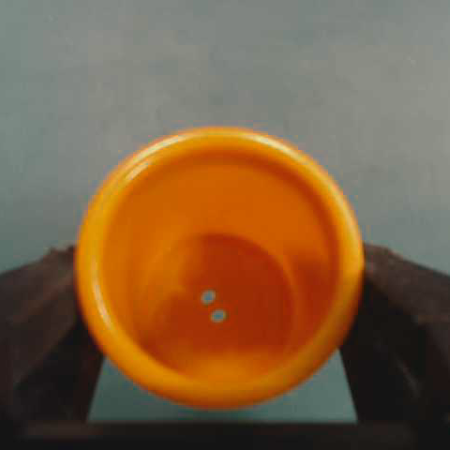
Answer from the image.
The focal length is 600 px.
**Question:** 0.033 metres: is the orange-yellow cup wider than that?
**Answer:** yes

